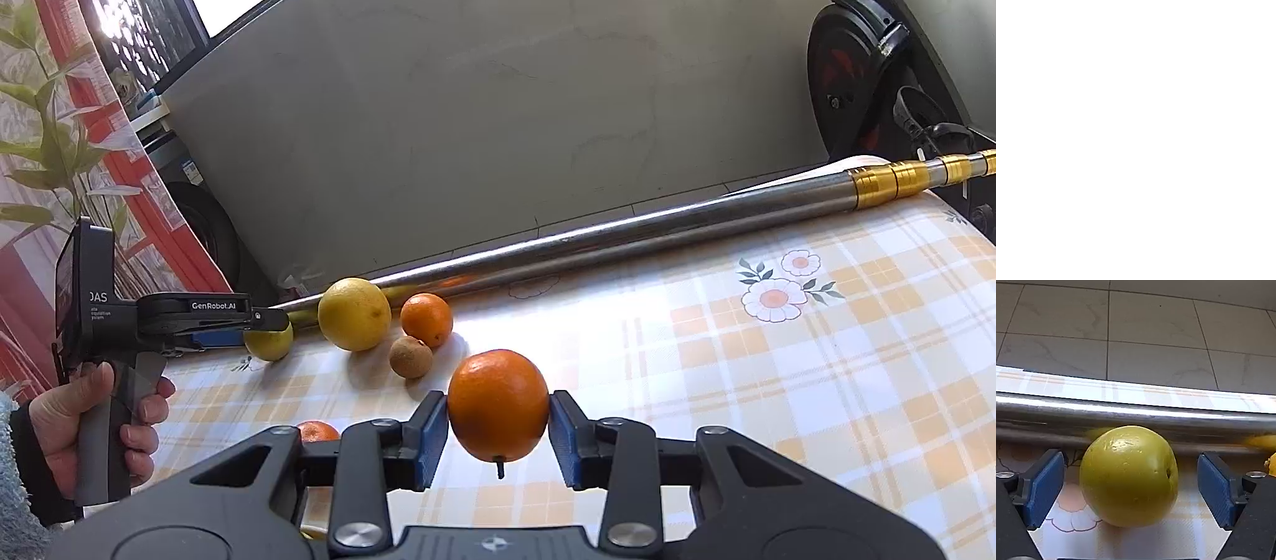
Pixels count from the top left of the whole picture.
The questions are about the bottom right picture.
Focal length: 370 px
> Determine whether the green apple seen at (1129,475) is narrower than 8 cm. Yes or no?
yes
